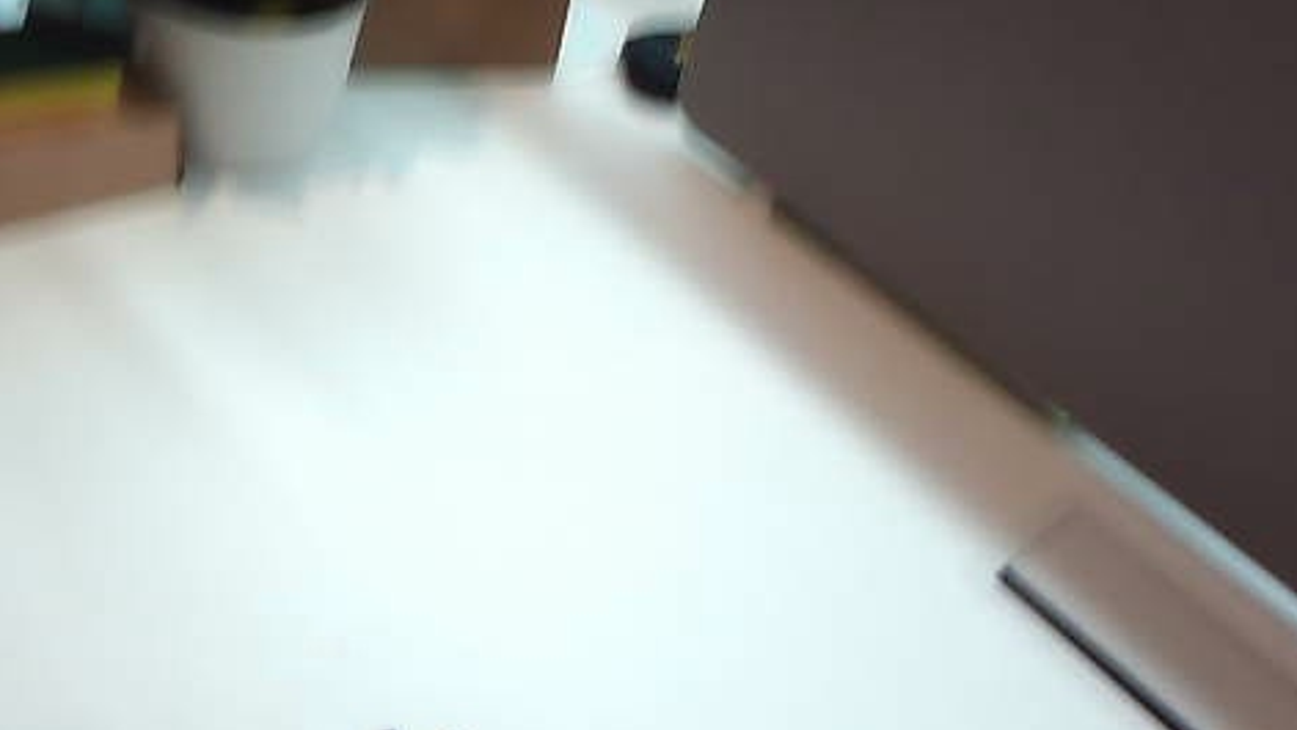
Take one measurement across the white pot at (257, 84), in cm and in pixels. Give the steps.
True size ≈ 11.9 cm
Edge pixels: (158, 86), (345, 83)
Size in the image = √((345 - 158)² + (86 - 83)²) = 187 px
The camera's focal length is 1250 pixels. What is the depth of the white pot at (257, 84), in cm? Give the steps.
Depth = focal length × true size / size in the image = 1250 × 11.9 / 187 = 79.5 cm
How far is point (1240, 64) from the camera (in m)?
0.621
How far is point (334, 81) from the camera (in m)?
0.832
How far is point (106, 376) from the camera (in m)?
0.699
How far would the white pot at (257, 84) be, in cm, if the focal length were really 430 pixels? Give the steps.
Depth = focal length × true size / size in the image = 430 × 11.9 / 187 = 27.4 cm
